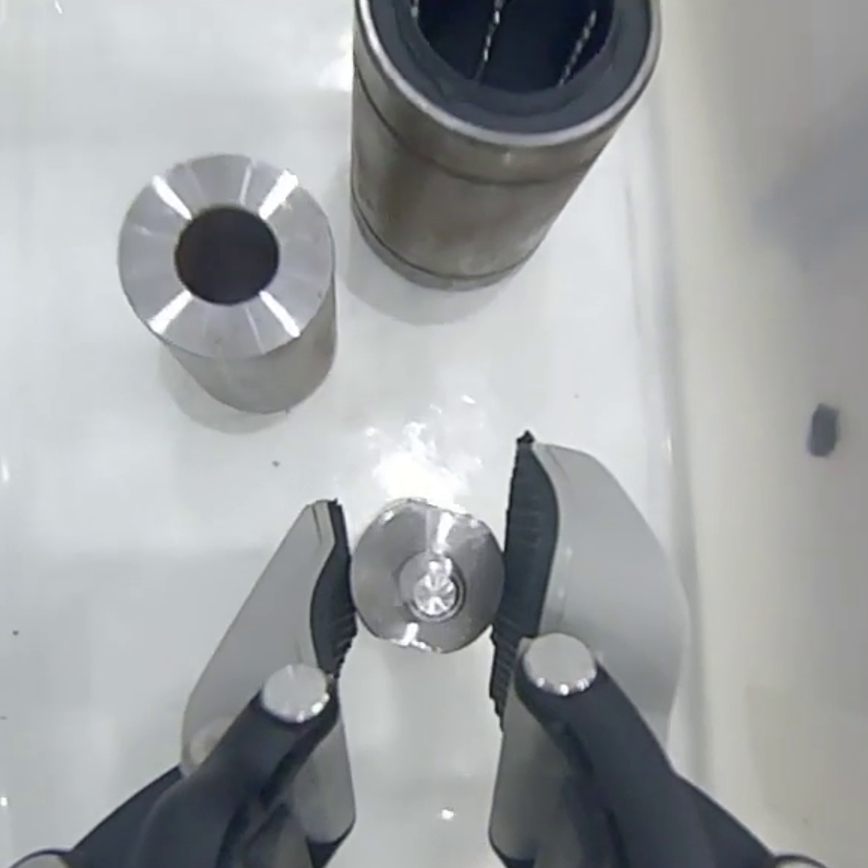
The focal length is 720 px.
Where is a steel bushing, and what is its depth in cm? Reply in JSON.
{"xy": [228, 301], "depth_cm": 13.3}
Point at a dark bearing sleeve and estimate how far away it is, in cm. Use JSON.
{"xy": [481, 135], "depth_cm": 11.3}
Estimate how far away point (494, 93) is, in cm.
11.4
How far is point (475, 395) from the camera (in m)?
0.182
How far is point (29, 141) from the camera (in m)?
0.172
